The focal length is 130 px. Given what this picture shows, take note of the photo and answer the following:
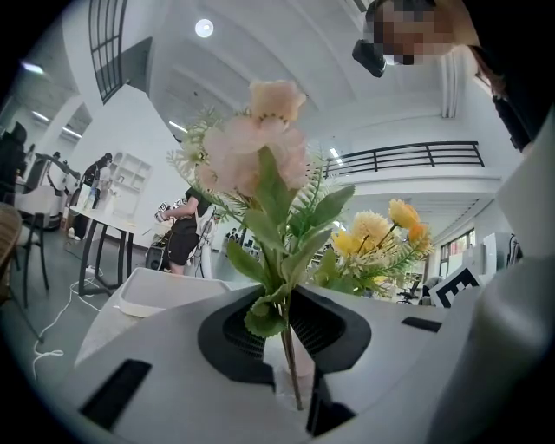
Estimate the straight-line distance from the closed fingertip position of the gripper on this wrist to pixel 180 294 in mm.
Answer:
375

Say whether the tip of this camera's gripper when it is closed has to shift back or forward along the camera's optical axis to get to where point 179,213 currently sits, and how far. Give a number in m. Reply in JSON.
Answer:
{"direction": "forward", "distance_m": 0.762}

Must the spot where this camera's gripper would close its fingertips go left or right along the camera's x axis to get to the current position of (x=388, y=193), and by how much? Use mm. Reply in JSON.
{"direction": "right", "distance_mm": 1996}

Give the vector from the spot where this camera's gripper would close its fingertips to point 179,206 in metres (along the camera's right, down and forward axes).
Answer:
(-0.782, -0.166, 0.775)

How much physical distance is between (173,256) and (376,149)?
3960 mm

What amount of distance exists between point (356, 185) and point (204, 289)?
2812 mm

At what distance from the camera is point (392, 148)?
2154 mm

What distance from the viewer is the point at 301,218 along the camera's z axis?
0.335 ft

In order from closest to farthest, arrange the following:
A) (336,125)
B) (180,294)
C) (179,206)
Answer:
(180,294) < (179,206) < (336,125)

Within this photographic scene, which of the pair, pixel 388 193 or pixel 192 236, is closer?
pixel 192 236

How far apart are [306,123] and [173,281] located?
17.838 feet

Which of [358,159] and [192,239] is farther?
[358,159]

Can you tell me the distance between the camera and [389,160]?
6.994 ft

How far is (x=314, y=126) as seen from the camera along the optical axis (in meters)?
3.994

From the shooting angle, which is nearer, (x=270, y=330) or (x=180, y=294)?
(x=270, y=330)

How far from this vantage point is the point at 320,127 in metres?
3.907

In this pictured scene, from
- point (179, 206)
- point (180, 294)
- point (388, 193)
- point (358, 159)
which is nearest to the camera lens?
point (180, 294)

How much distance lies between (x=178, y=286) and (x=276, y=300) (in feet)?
1.351

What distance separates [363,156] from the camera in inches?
102.85

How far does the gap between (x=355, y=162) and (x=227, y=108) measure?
487.5 cm

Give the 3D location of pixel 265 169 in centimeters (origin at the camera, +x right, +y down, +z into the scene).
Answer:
(-0.9, -3.6, 8.8)

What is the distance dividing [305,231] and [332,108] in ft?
17.796

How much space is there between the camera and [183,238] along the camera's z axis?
89.7 cm

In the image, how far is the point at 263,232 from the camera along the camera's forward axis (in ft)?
0.305

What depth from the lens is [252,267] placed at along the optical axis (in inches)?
4.17

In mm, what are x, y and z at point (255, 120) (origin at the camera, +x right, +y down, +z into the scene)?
(-17, -73, 81)

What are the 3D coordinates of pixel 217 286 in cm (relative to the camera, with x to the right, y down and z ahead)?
(-22.6, 24.2, 42.8)
